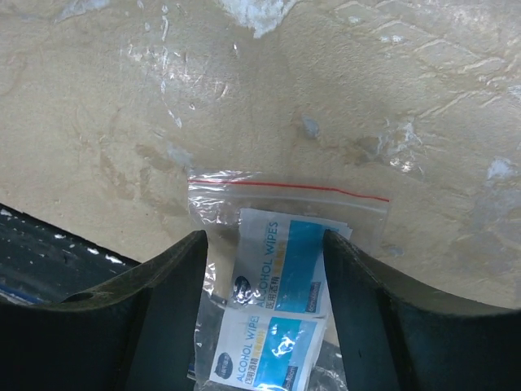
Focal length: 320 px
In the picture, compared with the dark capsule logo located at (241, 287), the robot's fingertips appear higher.
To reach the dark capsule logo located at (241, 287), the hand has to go left.
